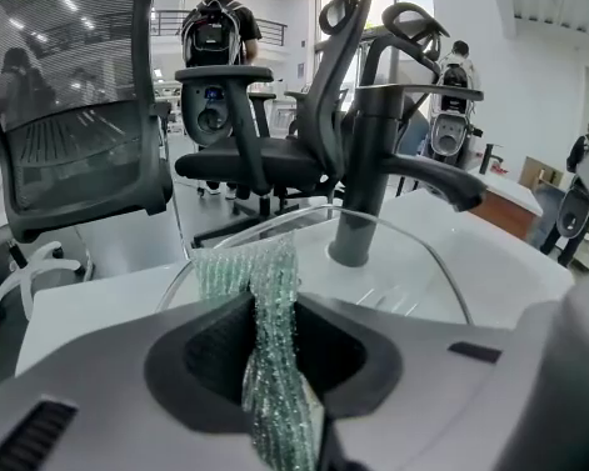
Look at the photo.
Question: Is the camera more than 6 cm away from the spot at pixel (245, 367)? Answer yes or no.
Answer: yes

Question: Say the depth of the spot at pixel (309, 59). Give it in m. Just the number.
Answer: 3.766

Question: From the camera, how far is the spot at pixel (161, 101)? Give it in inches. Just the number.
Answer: 11.6

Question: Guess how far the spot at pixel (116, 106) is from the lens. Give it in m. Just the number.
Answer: 0.239

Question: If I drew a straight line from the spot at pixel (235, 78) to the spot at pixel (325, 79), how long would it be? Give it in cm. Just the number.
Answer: 26.2

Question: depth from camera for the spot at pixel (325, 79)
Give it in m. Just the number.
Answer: 0.416

